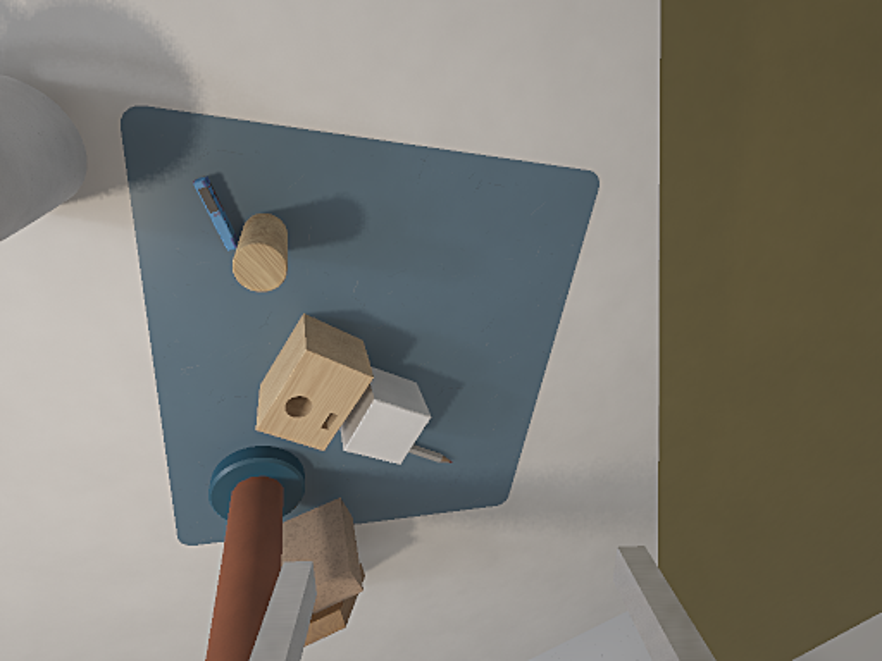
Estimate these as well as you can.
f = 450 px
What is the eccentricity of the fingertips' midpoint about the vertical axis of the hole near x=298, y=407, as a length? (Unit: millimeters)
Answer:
132 millimeters
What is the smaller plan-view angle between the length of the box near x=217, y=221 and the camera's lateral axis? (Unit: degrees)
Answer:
76°
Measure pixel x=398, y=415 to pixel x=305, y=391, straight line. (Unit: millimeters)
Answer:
87 millimeters
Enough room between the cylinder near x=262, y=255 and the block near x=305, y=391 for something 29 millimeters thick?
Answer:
Yes
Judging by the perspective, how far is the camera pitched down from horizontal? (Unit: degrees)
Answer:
58°
